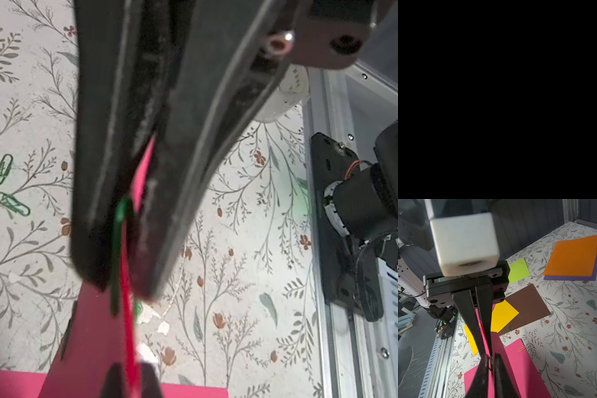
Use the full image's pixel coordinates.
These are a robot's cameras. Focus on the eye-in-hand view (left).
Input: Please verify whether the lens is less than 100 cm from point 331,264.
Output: yes
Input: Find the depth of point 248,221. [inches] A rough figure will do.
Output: about 18 in
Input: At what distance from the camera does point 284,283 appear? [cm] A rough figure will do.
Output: about 44 cm
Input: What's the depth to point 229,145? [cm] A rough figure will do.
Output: about 10 cm
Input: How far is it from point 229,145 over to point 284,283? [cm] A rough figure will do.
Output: about 36 cm
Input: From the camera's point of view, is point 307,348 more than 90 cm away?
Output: no
